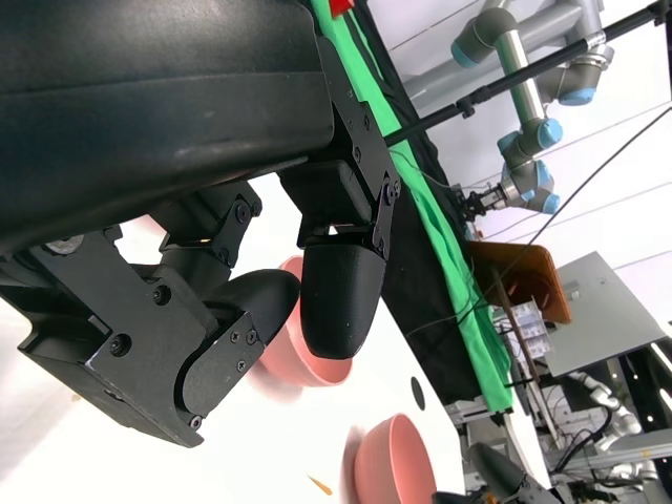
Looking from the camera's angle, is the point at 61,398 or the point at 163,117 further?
the point at 61,398

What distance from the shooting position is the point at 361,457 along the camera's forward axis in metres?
0.402

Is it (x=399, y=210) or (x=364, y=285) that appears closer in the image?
(x=364, y=285)

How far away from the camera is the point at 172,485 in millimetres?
236

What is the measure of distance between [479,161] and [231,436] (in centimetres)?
190.7

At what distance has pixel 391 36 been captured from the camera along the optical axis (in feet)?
6.097

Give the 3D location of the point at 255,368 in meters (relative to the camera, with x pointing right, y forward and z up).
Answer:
(-0.071, 0.344, -0.096)

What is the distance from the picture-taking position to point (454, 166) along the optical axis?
6.534 feet

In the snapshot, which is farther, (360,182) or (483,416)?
(483,416)

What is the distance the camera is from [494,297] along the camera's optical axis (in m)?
1.219

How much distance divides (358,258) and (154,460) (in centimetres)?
18.6

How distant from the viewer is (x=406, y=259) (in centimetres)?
96.6

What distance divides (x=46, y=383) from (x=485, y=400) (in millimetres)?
1080

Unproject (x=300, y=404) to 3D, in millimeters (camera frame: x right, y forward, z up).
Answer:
(-37, 381, -140)

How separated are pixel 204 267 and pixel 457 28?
2075mm

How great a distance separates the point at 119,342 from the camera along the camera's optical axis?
8.1 cm

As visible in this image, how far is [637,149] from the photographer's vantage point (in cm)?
183.1

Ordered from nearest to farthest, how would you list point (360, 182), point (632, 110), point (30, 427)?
1. point (360, 182)
2. point (30, 427)
3. point (632, 110)

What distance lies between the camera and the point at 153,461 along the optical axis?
231 mm

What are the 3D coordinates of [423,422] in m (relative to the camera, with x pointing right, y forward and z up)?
(0.132, 0.666, -0.274)

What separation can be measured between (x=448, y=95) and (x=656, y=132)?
90.9 centimetres

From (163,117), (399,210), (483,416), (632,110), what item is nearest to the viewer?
(163,117)

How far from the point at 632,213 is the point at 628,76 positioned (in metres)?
0.619
